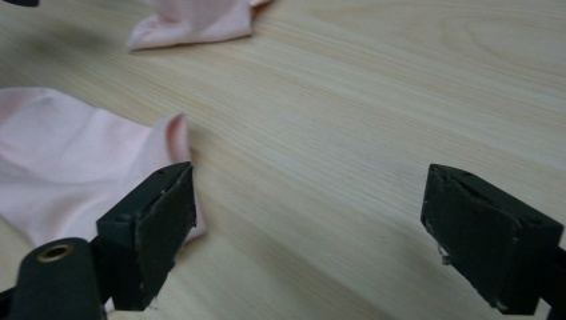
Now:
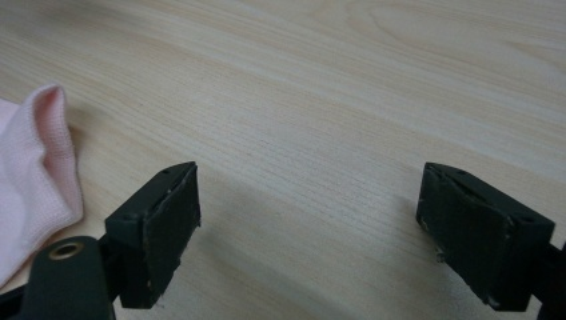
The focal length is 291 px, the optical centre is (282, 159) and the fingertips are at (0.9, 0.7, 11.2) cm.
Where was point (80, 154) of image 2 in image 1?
[197, 171]
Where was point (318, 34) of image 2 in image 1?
[411, 54]
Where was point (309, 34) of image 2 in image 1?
[401, 54]
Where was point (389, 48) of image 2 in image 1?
[490, 68]
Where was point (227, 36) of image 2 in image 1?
[319, 58]
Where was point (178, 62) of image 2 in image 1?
[275, 84]
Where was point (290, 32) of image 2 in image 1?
[381, 53]
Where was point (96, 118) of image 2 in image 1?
[207, 138]
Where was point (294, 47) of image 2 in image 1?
[386, 68]
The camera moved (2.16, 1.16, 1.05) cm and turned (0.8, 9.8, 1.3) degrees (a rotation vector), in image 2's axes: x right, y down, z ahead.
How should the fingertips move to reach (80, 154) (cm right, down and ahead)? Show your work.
Match in image 1: (197, 171)
Lens distortion: small
Without the rotation = (197, 171) rotated by (-0.8, -9.8, -1.3) degrees = (140, 179)
Parallax in x = 140 − 80 = 60 px
Pixels from centre = 140 − 282 = -142 px
Depth = (focal length × move right − pixels from centre × move ahead) ÷ parallax = (291 × 2.16 − (-142) × 1.05) ÷ 60 = (628.56 − (-149.1)) ÷ 60 = 777.66 ÷ 60 = 13.0 cm
Right of the camera = (x − centre x) × depth ÷ focal length = (80 − 282) × 13.0 ÷ 291 = -9.0 cm
Down from the camera = (y − centre y) × depth ÷ focal length = (154 − 159) × 13.0 ÷ 291 = -0.2 cm
From the fingertips = (right, down, depth) − fingertips = (-9.0, -0.2, 13.0) − (0.9, 0.7, 11.2) = (-9.9, -0.9, 1.8) cm
Would closing now pinch that exact spot? no
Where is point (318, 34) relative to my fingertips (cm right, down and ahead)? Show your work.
Match in image 1: (411, 54)
Lens distortion: small
Without the rotation = (411, 54) rotated by (-0.8, -9.8, -1.3) degrees = (353, 62)
Parallax in x = 353 − 318 = 35 px
Pixels from centre = 353 − 282 = 71 px
Depth = (focal length × move right − pixels from centre × move ahead) ÷ parallax = (291 × 2.16 − 71 × 1.05) ÷ 35 = (628.56 − 74.55) ÷ 35 = 554.01 ÷ 35 = 15.8 cm
Right of the camera = (x − centre x) × depth ÷ focal length = (318 − 282) × 15.8 ÷ 291 = 2.0 cm
Down from the camera = (y − centre y) × depth ÷ focal length = (34 − 159) × 15.8 ÷ 291 = -6.8 cm
From the fingertips = (right, down, depth) − fingertips = (2.0, -6.8, 15.8) − (0.9, 0.7, 11.2) = (1.1, -7.5, 4.6) cm
Would closing now pinch that exact spot? no
